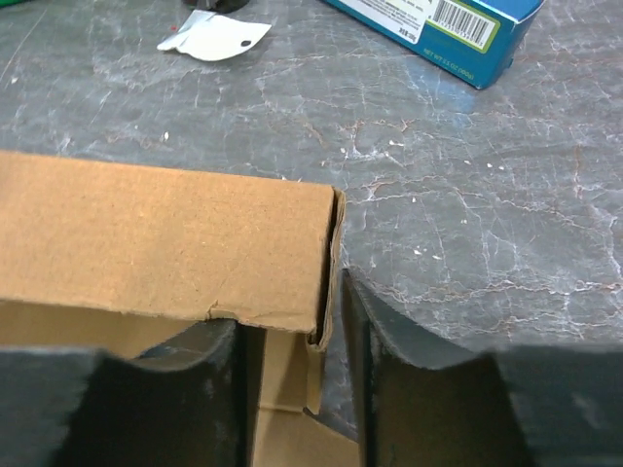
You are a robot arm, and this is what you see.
### Say the depth of the spot at pixel <309, 420>. Use cm. Return JSON.
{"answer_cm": 16.8}

### Say the depth of the spot at pixel <32, 24>. Use cm. Return JSON.
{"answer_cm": 28.9}

### Say the depth of the spot at pixel <306, 115>. Use cm. Return JSON.
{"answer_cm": 24.9}

### Say the depth of the spot at pixel <405, 167>. Use cm. Return JSON.
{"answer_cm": 23.0}

### Say the depth of the spot at pixel <179, 161>. Use cm. Return JSON.
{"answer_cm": 23.2}

### Say the depth of the spot at pixel <489, 184>. Use cm. Return JSON.
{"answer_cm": 22.5}

### I'm wondering how far the spot at pixel <32, 24> is from the spot at pixel <405, 167>. Use cm. Return JSON.
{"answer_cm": 30.2}

### Measure the straight-line distance from the spot at pixel <179, 161> to the spot at pixel <489, 184>. Use cm. Return JSON.
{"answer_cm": 18.7}

